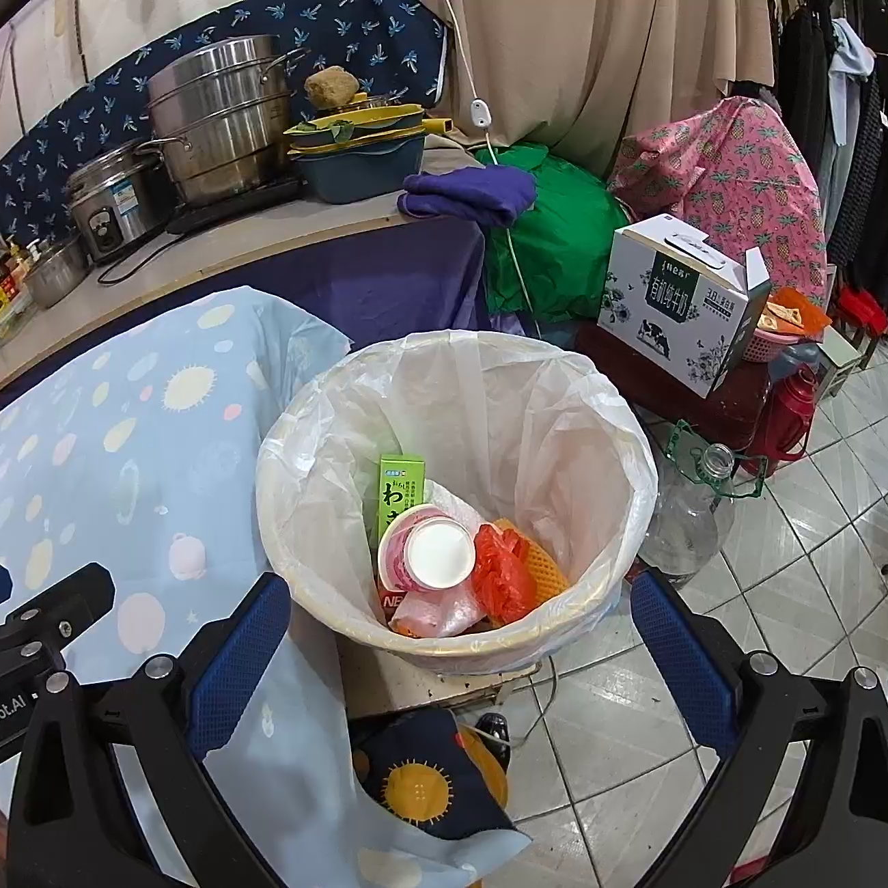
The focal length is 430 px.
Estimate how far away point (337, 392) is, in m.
0.31
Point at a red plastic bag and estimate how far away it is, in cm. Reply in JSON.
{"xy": [502, 580], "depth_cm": 30.2}
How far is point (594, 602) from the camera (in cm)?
19.5
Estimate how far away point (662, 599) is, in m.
0.09
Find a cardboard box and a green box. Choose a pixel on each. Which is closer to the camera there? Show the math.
Cardboard box: pixel (681, 303), depth ≈ 60.6 cm
Green box: pixel (399, 470), depth ≈ 36.6 cm
Comparison: 36.6 < 60.6
Answer: green box
